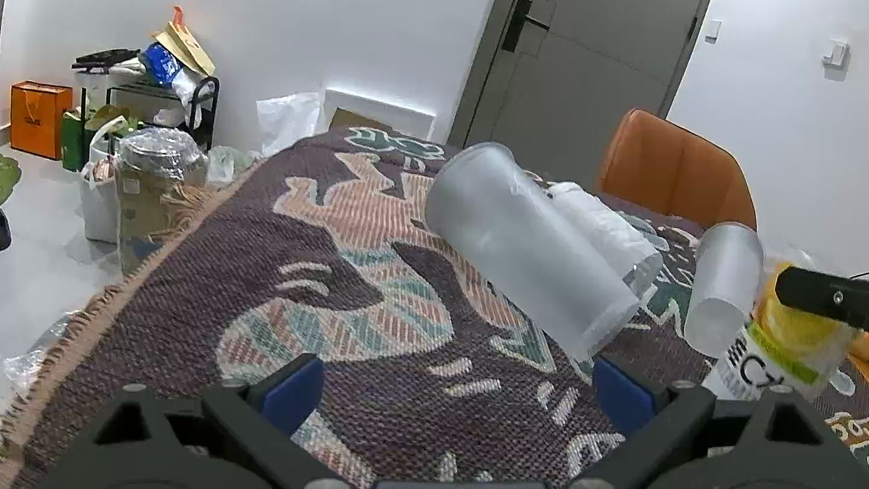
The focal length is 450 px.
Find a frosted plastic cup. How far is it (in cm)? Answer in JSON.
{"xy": [483, 205], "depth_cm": 29.1}
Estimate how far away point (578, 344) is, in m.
0.261
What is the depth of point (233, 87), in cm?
156.8
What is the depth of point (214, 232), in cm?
25.9
